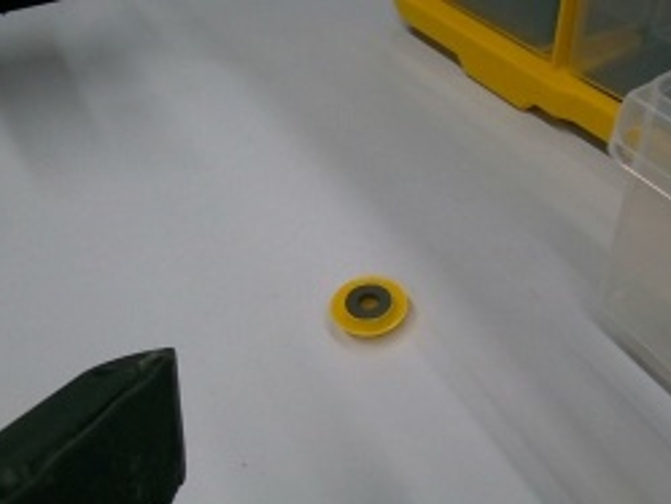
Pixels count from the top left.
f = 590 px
> For a two-finger grasp, how wide is the yellow disc at (373, 303)? Round it.
3 cm
